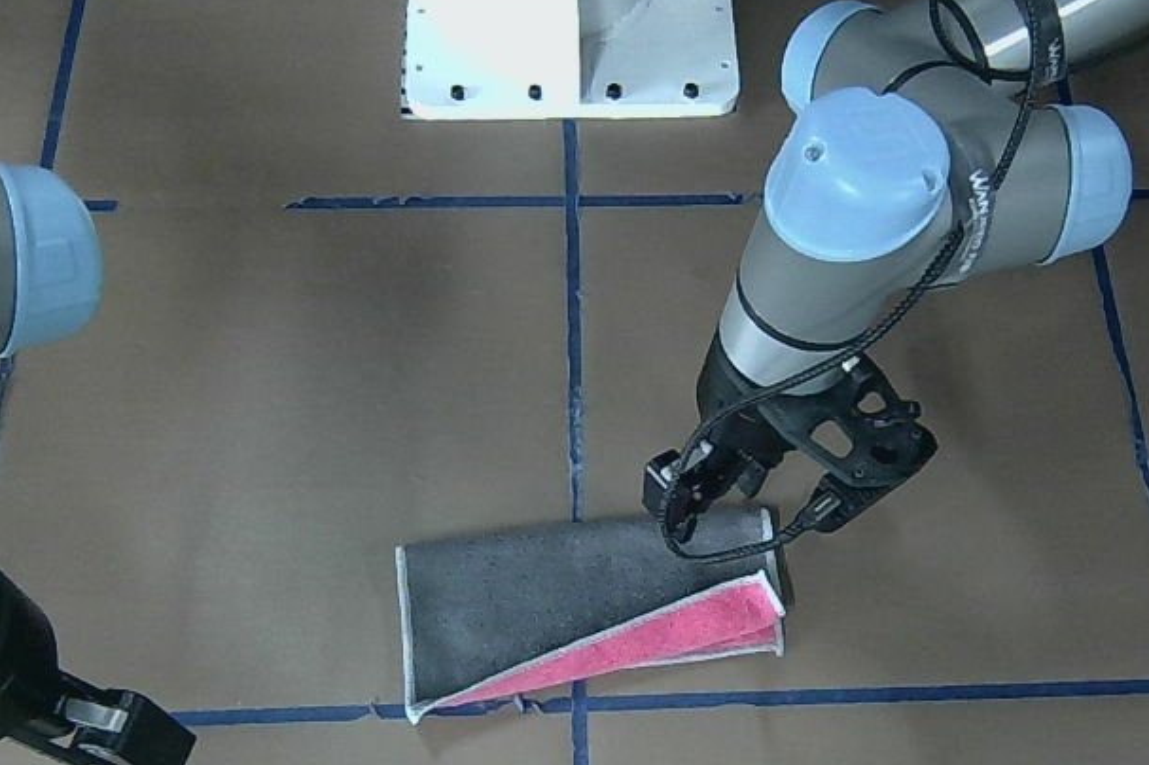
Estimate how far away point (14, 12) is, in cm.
104.7
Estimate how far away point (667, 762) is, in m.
0.815
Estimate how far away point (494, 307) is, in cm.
95.6
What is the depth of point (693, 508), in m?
0.805
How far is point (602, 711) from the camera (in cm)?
83.4
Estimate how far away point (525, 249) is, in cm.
97.2
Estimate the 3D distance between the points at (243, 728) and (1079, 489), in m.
0.584
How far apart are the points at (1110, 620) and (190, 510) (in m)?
0.624
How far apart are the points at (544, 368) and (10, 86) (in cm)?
49.1
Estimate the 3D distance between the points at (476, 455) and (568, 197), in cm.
22.9
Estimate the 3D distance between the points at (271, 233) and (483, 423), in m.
0.227
